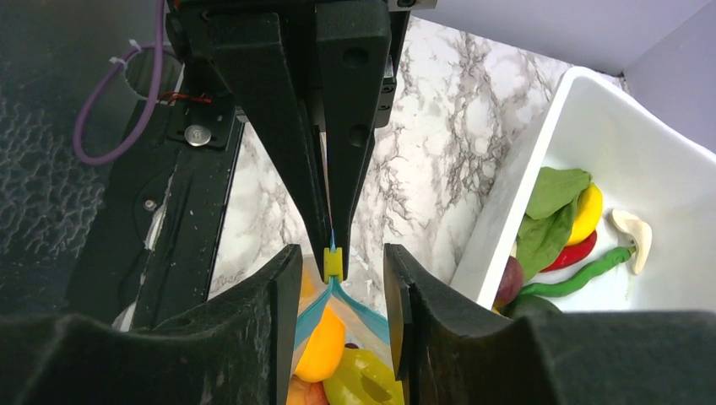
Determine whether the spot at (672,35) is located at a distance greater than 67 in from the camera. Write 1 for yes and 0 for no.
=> 0
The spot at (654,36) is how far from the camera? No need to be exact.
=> Estimated at 71 cm.
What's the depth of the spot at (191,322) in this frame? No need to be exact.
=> Close to 7 cm.
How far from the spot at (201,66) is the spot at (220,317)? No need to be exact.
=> Around 43 cm, point to point.
